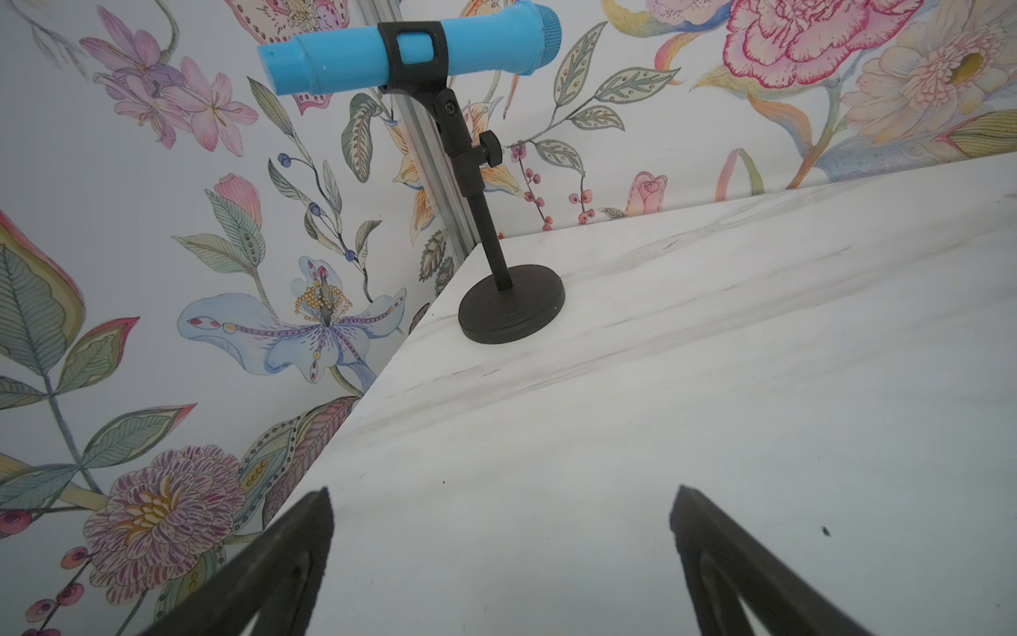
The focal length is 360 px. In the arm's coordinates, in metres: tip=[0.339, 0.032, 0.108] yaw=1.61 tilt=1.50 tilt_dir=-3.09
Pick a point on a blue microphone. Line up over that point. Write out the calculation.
Blue microphone: at (407, 46)
Where the gripper would land: below the picture
Gap right in the picture ≈ -0.027 m
Gap up in the picture ≈ 0.241 m
Picture right, in the arm's axes = (cos(yaw), sin(yaw)) = (cos(1.61), sin(1.61)) = (-0.039, 0.999)
Picture up, in the arm's axes = (-sin(yaw), cos(yaw)) = (-0.999, -0.039)
Move = gap right · picture right + gap up · picture up = -0.027 · (-0.039, 0.999) + 0.241 · (-0.999, -0.039) = (-0.240, -0.036) m
New position = tip + move = (0.339, 0.032) + (-0.240, -0.036) = (0.099, -0.004) m
Length of the move = √((-0.240)² + (-0.036)²) = 0.243 m
Lined up already (within 0.02 m)? 0.243 ≥ 0.02, so no
